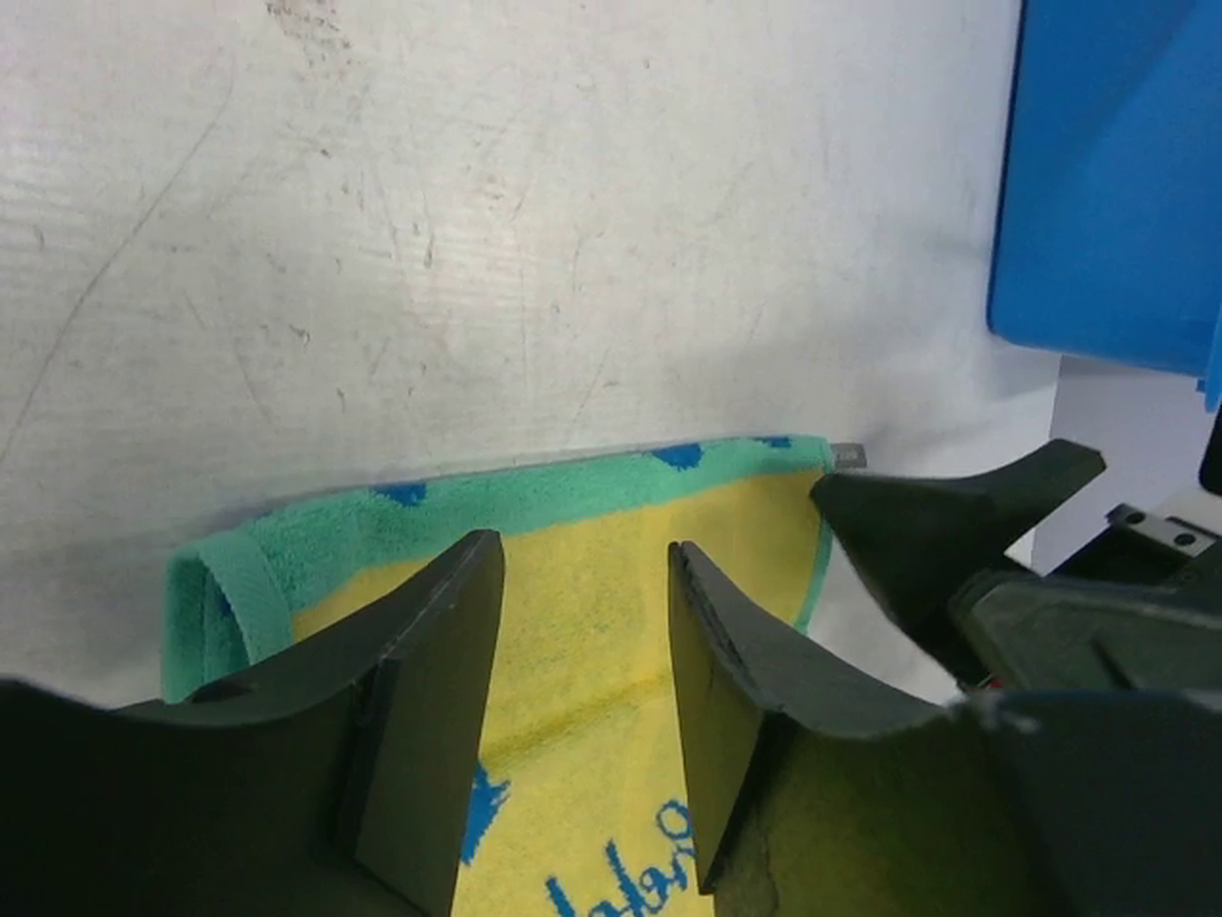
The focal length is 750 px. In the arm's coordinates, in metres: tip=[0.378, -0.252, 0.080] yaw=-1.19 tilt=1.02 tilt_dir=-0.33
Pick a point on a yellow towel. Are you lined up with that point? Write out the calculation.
Yellow towel: pixel (575, 574)
Where the gripper would land if lowered vertically: (426, 506)
Gap right in the image ≈ 0.055 m
Gap up in the image ≈ -0.030 m
Image right, in the arm's axes = (cos(yaw), sin(yaw)) = (cos(-1.19), sin(-1.19)) = (0.372, -0.928)
Image up, in the arm's axes = (-sin(yaw), cos(yaw)) = (0.928, 0.372)
Move = gap right × image right + gap up × image up = 0.055 × (0.372, -0.928) + (-0.030) × (0.928, 0.372) = (-0.007, -0.062) m
Goal = tip + move = (0.378, -0.252) + (-0.007, -0.062) = (0.371, -0.314) m
Distance to move = √((-0.007)² + (-0.062)²) = 0.062 m
Lined up (within 0.02 m)? 0.062 ≥ 0.02, so no
